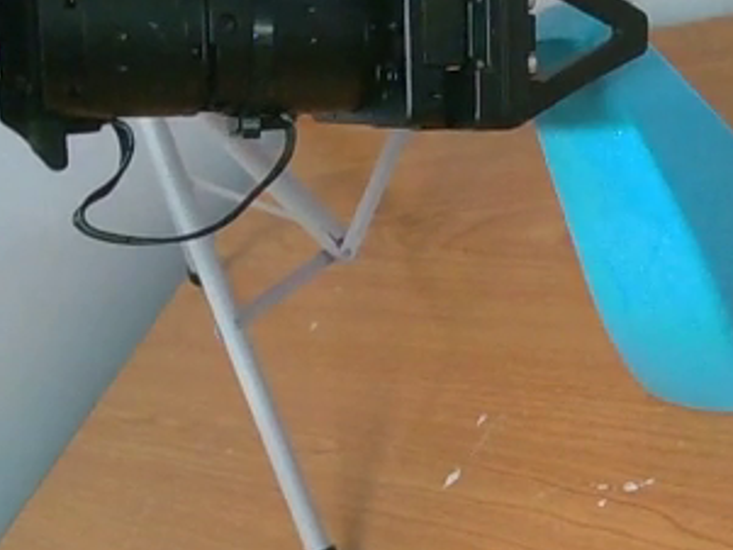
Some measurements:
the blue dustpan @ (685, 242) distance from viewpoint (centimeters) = 38.5
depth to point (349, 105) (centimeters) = 33.2
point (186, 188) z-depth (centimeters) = 54.7
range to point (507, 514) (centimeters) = 48.7
